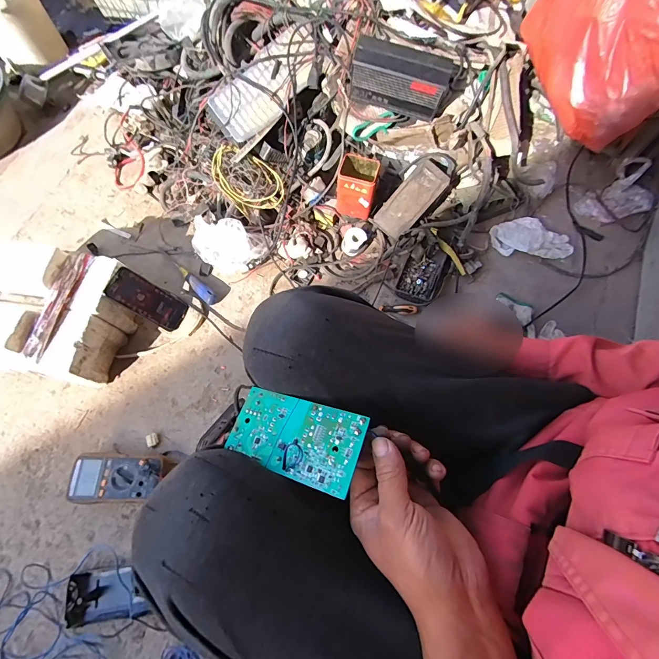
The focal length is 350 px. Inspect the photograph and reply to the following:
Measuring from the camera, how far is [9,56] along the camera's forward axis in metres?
1.23

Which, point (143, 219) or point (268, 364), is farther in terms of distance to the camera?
point (143, 219)

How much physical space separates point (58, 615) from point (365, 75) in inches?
45.81

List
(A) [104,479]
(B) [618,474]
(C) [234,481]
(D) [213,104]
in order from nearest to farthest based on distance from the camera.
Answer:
(B) [618,474]
(C) [234,481]
(A) [104,479]
(D) [213,104]

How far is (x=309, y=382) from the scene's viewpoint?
0.32 metres

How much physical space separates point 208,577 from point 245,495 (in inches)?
2.04

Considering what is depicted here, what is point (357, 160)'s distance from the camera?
0.82 m

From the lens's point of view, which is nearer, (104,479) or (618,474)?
(618,474)

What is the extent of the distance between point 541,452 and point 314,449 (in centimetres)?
22.0

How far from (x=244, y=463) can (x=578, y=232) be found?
921mm

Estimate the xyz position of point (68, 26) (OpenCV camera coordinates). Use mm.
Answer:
(-1012, -1175, 1363)

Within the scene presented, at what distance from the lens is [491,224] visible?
0.90 meters

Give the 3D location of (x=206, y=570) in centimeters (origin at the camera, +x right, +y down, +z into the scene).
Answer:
(-8.0, 15.7, 22.9)

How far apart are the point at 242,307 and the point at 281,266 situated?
0.14 meters

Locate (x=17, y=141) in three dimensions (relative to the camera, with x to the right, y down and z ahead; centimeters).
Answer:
(-105.5, -63.6, 119.1)

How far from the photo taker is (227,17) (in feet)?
2.71

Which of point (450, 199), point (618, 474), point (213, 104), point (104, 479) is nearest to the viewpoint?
point (618, 474)

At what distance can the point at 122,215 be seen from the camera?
99.5 cm

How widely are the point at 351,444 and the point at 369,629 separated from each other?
5.10 inches

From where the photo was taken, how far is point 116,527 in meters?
0.68

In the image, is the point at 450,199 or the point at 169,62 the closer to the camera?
the point at 450,199

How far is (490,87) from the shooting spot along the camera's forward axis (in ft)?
2.39

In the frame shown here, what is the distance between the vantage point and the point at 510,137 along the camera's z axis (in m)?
0.77
